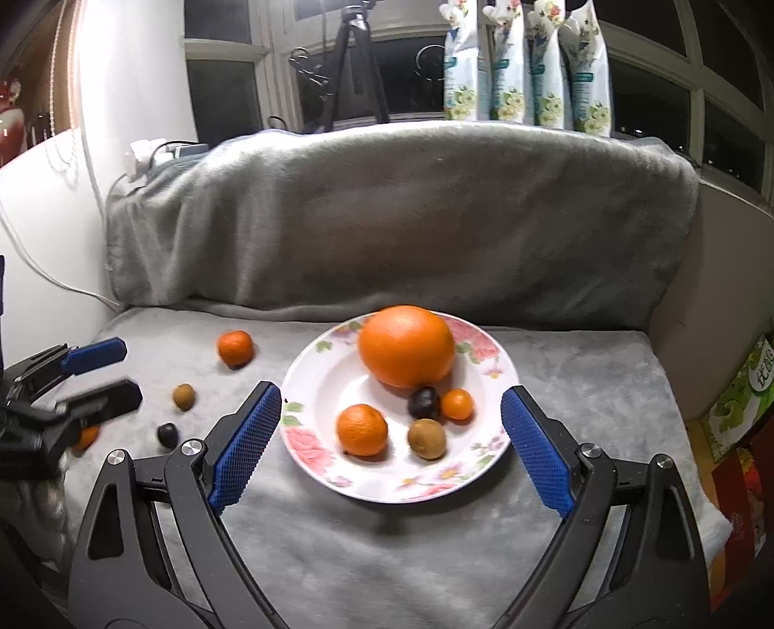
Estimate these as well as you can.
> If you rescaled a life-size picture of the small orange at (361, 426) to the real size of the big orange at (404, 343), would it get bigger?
yes
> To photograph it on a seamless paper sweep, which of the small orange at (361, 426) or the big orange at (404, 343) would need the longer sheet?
the big orange
